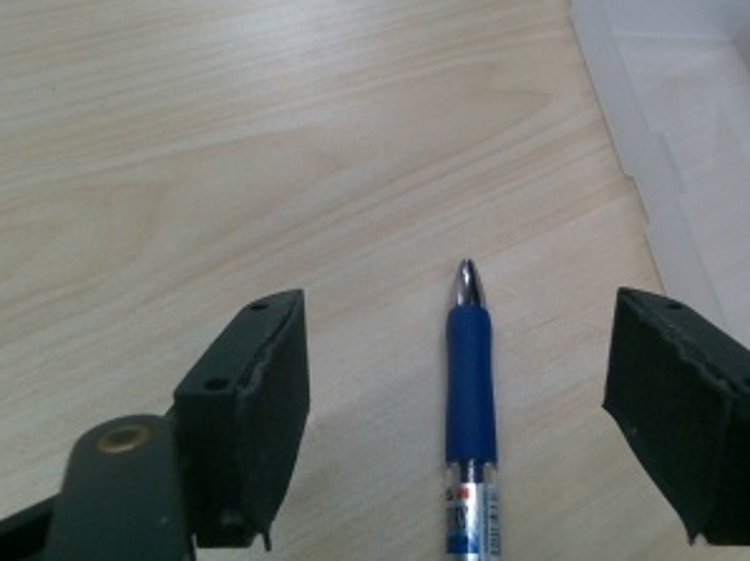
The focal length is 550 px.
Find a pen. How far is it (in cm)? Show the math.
Location: (471, 524)
Edge pixels: (446, 427), (494, 427)
Apparent size = 494 − 446 = 48 px
Physical size ≈ 1.1 cm
Distance from the camera = focal length × physical size / apparent size = 550 × 1.1 / 48 = 12.6 cm
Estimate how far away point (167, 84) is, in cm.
18.0
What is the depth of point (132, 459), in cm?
6.3
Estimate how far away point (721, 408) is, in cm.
6.9
